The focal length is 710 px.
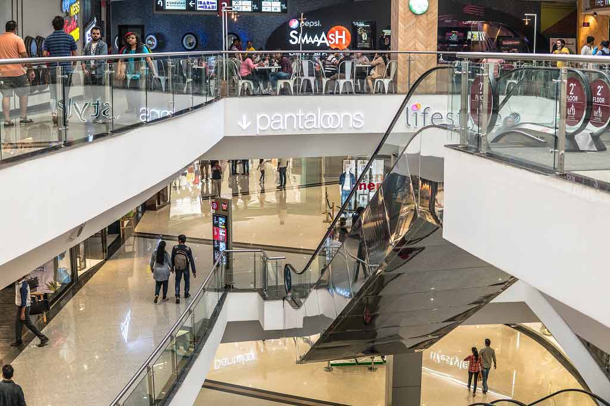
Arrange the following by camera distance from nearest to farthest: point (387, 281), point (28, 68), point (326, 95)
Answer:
1. point (28, 68)
2. point (387, 281)
3. point (326, 95)

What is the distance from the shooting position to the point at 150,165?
825cm

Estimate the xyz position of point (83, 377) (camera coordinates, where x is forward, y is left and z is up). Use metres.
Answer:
(9.91, 3.09, -2.43)

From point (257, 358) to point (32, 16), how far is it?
971cm

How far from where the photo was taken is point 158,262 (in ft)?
40.9

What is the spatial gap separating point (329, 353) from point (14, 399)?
6.51 metres

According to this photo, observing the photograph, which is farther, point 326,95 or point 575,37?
point 575,37

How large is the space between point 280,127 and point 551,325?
6353 millimetres

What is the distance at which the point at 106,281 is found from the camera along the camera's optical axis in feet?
49.2

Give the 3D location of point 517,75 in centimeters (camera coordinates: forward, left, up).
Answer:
(500, -149, 90)

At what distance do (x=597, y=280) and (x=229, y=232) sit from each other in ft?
38.0

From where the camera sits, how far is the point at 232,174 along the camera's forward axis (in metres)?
28.8

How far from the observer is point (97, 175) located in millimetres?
6570

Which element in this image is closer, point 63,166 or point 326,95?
point 63,166

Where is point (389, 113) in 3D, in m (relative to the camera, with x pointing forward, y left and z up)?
(14.73, -1.75, 1.86)

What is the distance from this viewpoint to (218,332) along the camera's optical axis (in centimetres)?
1261

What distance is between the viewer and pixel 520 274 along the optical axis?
186 inches

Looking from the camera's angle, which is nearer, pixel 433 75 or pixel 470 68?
pixel 470 68

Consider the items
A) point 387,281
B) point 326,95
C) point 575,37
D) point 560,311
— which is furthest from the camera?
point 575,37

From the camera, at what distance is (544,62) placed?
4730 mm

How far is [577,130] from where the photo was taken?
4305mm

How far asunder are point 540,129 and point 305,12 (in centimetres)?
2127

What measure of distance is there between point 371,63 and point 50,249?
9688mm
